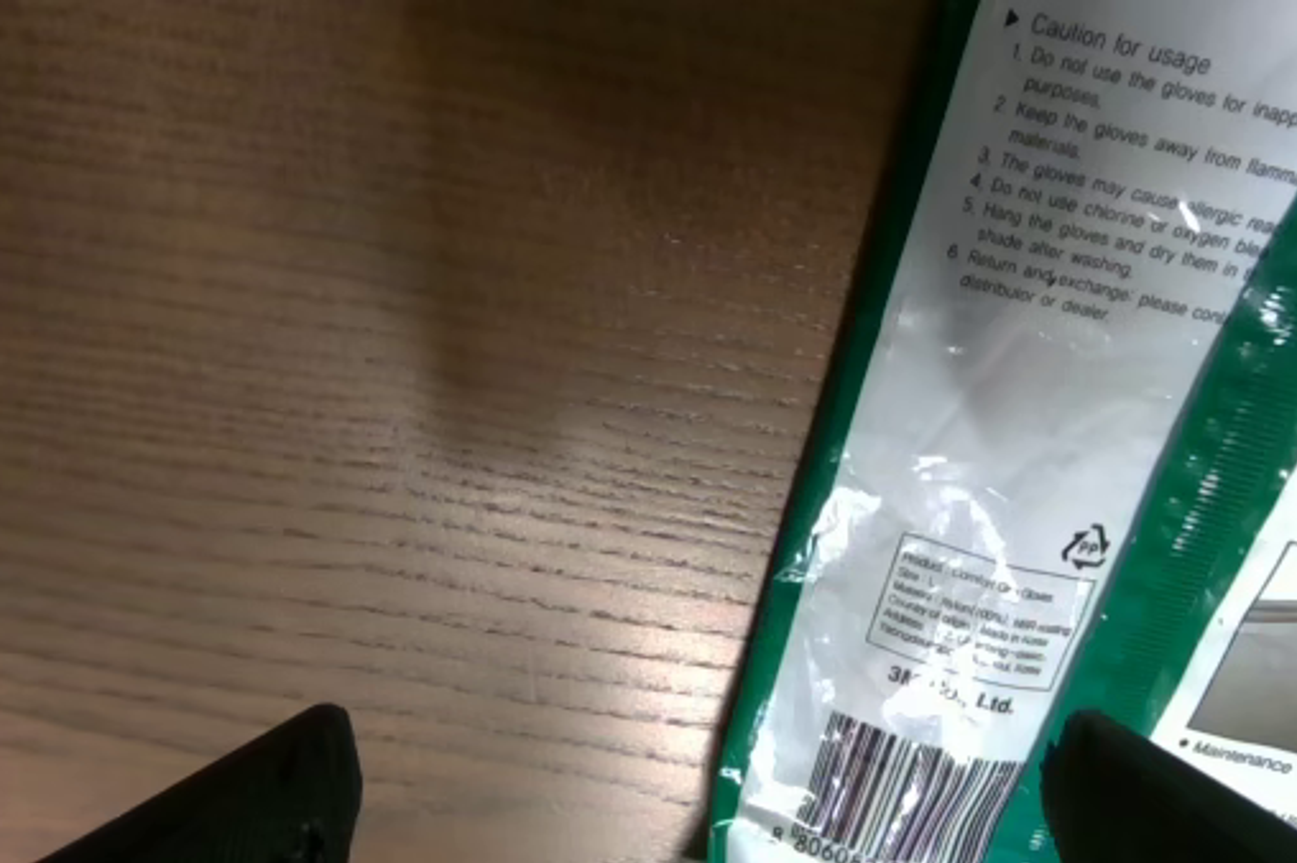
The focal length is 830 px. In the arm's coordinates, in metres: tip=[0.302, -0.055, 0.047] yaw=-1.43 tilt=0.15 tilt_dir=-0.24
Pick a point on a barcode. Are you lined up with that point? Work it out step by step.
Barcode: pixel (905, 805)
Going straight down, the gripper lands at: (675, 547)
Error right in the picture ≈ 0.043 m
Error up in the picture ≈ -0.050 m
Picture right, in the arm's axes = (cos(yaw), sin(yaw)) = (cos(-1.43), sin(-1.43)) = (0.140, -0.990)
Picture up, in the arm's axes = (-sin(yaw), cos(yaw)) = (0.990, 0.140)
Move = error right * picture right + error up * picture up = 0.043 * (0.140, -0.990) + (-0.050) * (0.990, 0.140) = (-0.043, -0.050) m
Target = tip + move = (0.302, -0.055) + (-0.043, -0.050) = (0.259, -0.105) m
Length of the move = sqrt((-0.043)^2 + (-0.050)^2) = 0.066 m
Lined up (within 0.02 m)? 0.066 >= 0.02, so no
